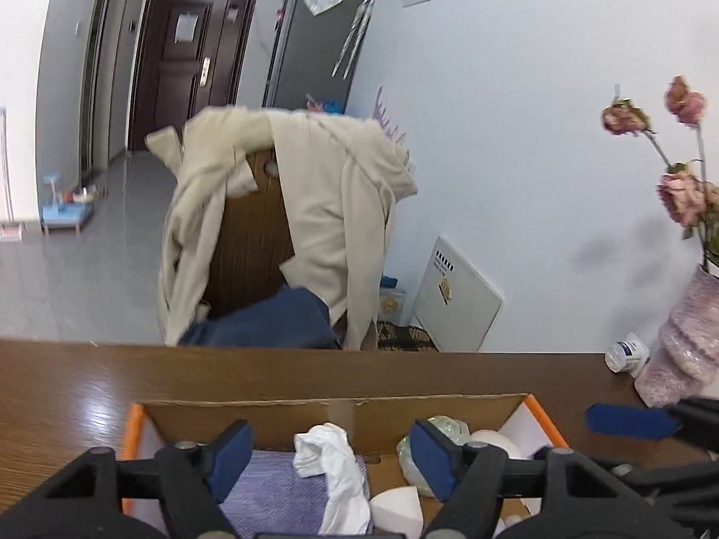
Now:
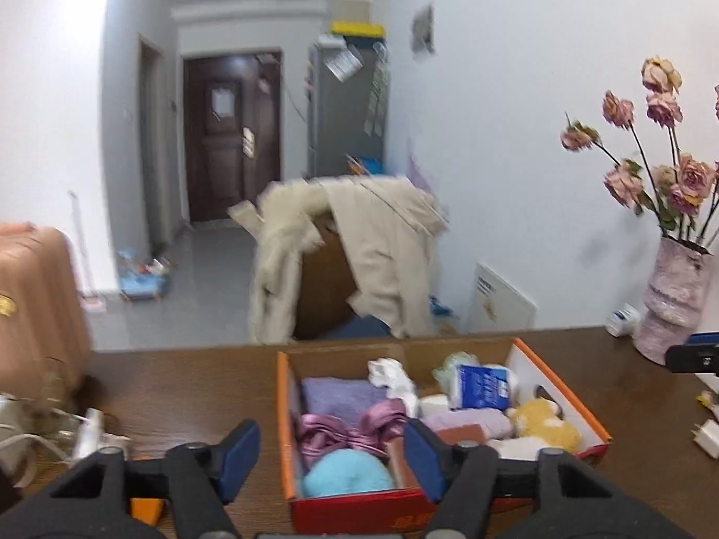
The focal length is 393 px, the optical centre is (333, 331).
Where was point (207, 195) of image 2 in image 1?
[150, 121]
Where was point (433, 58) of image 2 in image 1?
[426, 7]
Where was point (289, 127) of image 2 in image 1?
[250, 60]
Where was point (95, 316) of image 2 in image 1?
[9, 246]
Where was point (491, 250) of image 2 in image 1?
[457, 224]
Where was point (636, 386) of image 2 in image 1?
[643, 454]
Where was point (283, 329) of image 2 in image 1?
[194, 292]
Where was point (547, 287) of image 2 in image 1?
[522, 282]
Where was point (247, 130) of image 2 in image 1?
[206, 58]
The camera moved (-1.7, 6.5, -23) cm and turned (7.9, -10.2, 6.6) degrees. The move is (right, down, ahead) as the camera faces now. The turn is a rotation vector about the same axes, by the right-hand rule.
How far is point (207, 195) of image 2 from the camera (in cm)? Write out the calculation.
Same point in image 1: (150, 121)
Lens distortion: too large to triangulate
Depth by eye ≈ 426.9 cm
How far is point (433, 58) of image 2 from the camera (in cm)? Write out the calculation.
Same point in image 1: (426, 7)
Lens distortion: too large to triangulate
Depth by eye ≈ 163.2 cm
